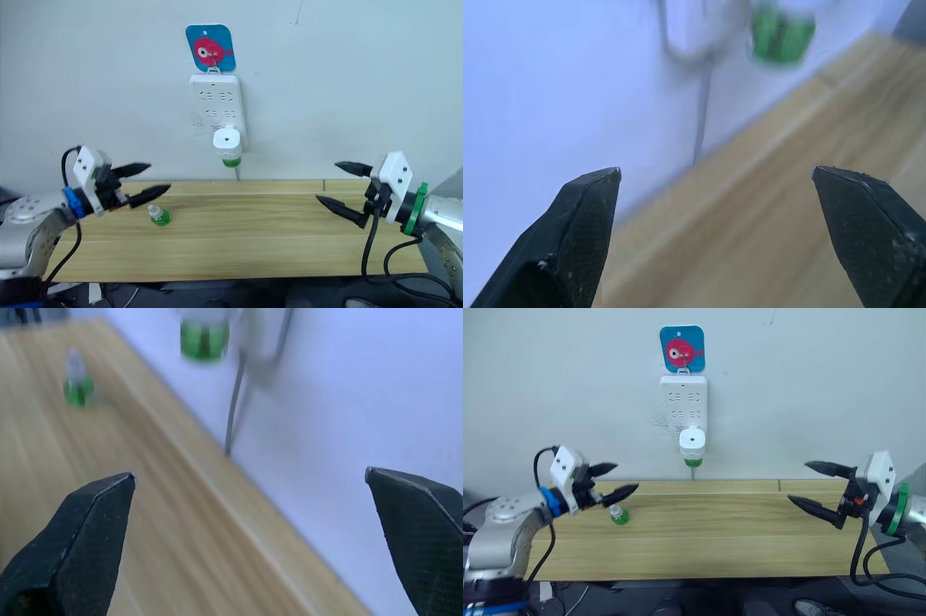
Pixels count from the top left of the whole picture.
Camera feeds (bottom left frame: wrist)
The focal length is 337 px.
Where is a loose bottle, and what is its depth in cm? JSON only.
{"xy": [78, 386], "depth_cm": 49.6}
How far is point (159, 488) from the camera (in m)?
0.426
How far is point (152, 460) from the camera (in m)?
0.456
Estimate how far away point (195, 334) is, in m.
0.283
